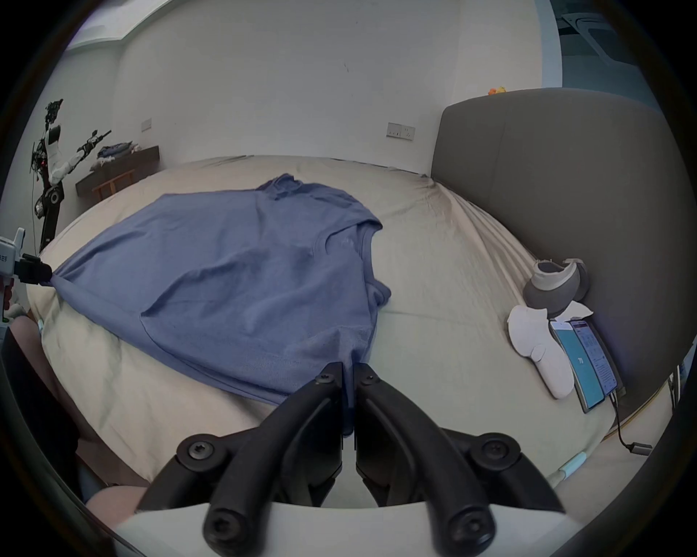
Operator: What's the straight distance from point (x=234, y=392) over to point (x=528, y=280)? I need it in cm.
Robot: 48.3 cm
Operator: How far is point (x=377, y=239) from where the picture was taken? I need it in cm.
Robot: 32.7 cm
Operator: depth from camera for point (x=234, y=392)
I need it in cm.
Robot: 12.5 cm
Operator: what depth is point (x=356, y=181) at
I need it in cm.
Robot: 68.2 cm
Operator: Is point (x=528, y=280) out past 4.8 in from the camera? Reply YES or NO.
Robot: YES
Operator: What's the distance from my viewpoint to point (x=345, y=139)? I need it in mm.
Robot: 1116 mm
